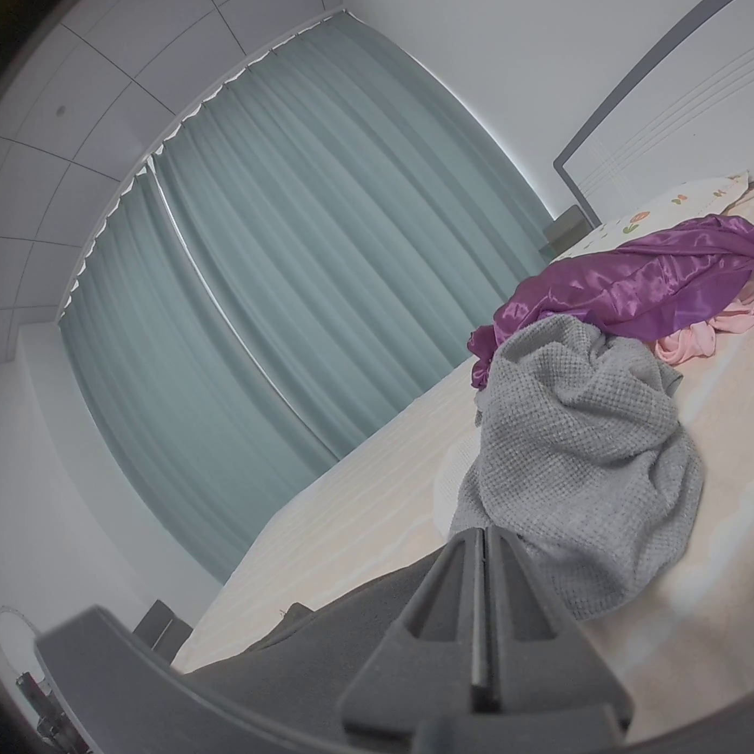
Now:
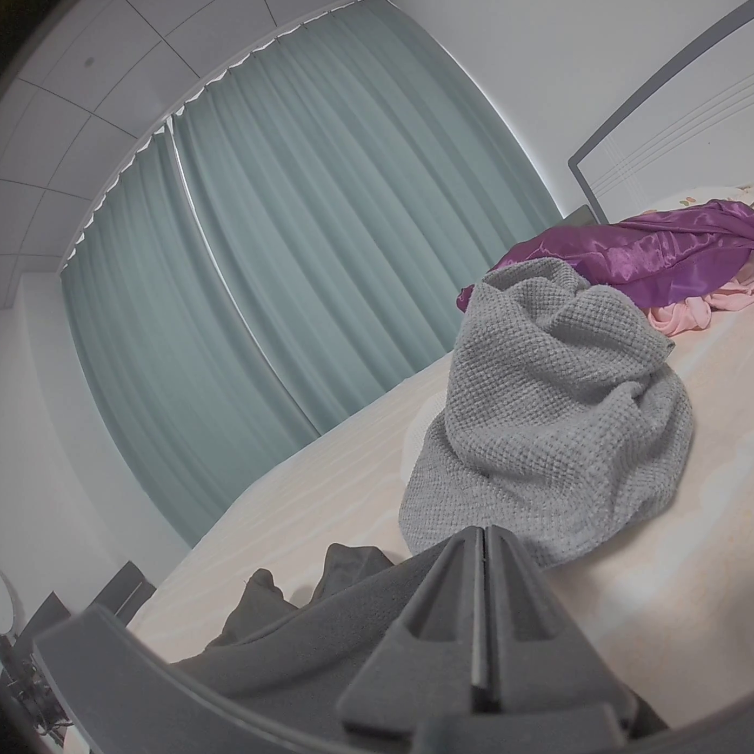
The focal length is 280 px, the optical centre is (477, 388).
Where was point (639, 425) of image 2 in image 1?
[656, 507]
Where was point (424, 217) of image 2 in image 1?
[416, 234]
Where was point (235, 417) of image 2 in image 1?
[250, 449]
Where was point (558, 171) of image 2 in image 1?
[544, 173]
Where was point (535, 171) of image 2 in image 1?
[521, 175]
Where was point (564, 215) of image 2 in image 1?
[554, 216]
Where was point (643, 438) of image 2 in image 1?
[659, 515]
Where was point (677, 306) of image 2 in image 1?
[682, 333]
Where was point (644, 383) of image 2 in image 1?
[658, 450]
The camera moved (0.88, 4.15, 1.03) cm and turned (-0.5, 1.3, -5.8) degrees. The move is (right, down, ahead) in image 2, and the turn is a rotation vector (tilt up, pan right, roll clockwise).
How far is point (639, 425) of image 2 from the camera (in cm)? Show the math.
In image 1: (656, 507)
Lens distortion: too large to triangulate
Estimated depth ≈ 9.0 cm
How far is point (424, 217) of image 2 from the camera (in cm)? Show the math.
In image 1: (416, 234)
Lens distortion: too large to triangulate
Estimated depth ≈ 121.3 cm
